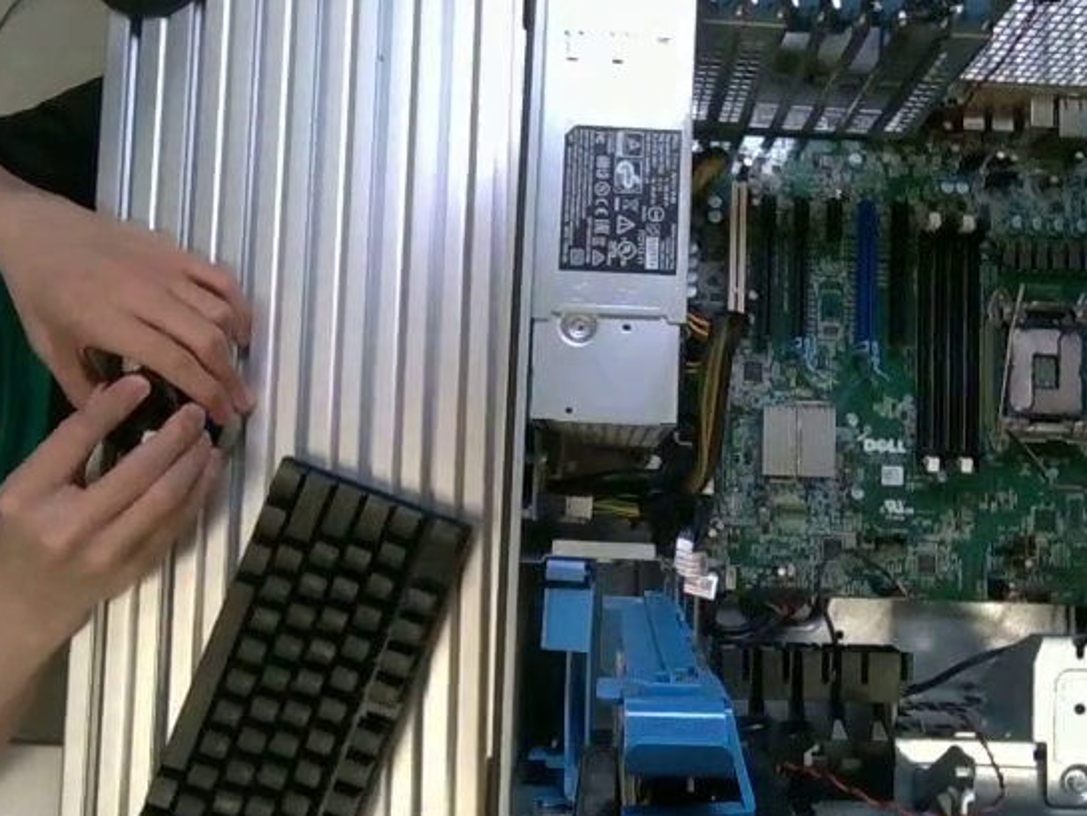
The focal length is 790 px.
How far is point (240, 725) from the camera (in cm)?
45.4
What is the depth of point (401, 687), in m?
0.458
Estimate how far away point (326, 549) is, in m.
0.457
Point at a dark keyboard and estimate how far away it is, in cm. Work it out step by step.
Pixel: (348, 571)
Endpoints: (189, 693), (378, 769)
Size in the image = √((378 − 189)² + (769 − 693)²) = 204 px
Actual size ≈ 11.9 cm
Depth = focal length × actual size ÷ size in the image = 790 × 11.9 ÷ 204 = 46.1 cm
